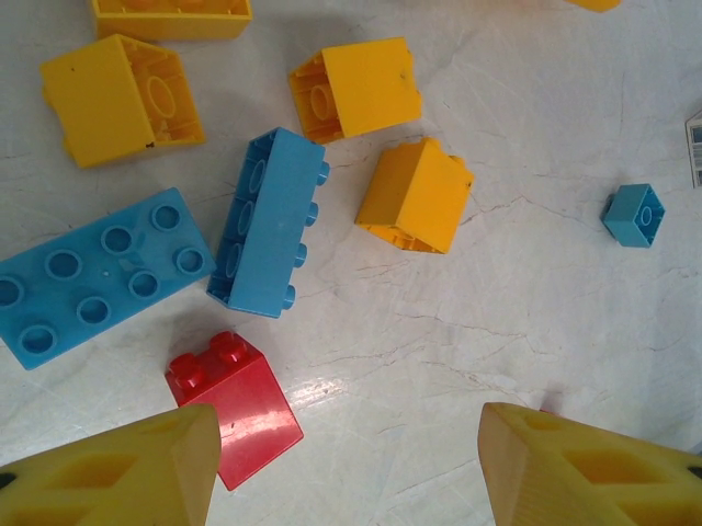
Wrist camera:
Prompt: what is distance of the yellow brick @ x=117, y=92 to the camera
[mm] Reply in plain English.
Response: Roughly 123mm from the viewpoint.

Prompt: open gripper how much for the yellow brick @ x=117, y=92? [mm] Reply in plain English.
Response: roughly 42mm

